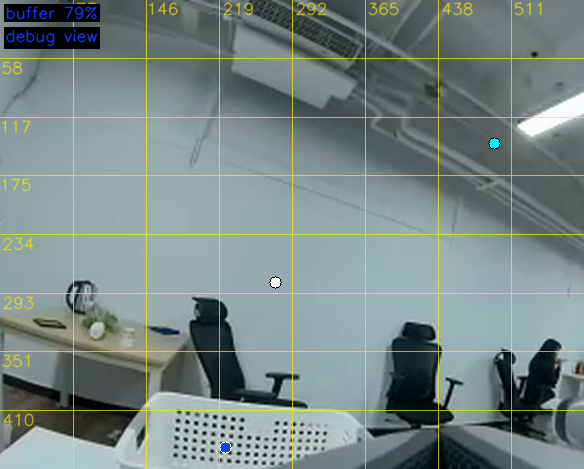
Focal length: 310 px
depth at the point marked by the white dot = 2.71 m
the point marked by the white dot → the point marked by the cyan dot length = 2.84 m
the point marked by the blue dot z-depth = 0.53 m
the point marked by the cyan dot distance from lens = 3.06 m
